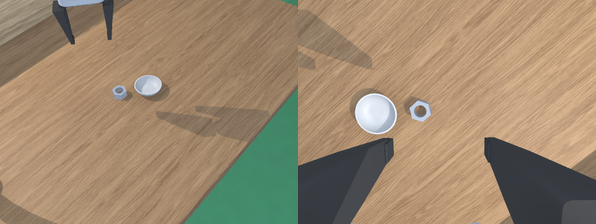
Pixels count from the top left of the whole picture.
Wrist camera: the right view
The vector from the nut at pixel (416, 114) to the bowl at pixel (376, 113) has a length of 8.7cm.
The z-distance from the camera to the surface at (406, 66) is 36.4cm.
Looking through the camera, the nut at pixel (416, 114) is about 36.7cm away.
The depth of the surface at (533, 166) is 8.2cm.
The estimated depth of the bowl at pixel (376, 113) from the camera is 37.8cm.
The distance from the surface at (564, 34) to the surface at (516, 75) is 12.2cm.
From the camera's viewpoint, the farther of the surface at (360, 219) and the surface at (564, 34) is the surface at (360, 219).
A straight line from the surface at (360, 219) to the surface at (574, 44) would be 60.8cm long.
